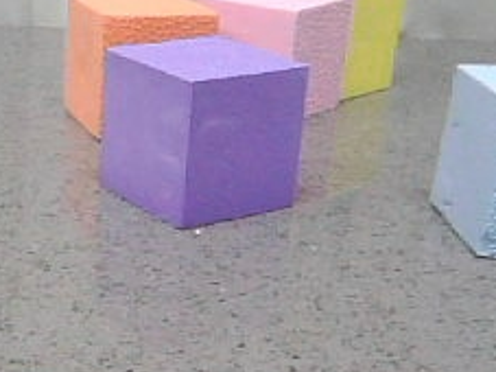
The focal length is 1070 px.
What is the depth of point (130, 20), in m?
0.502
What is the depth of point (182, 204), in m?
0.419
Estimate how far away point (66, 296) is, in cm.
36.4
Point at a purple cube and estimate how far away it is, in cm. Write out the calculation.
Position in the image: (206, 112)
Opposite edges: (105, 127), (299, 135)
Span in pixels = sqrt((299 - 105)^2 + (135 - 127)^2) = 194 px
Actual span ≈ 8.0 cm
Distance = focal length * actual span / span in pixels = 1070 * 8.0 / 194 = 44.1 cm
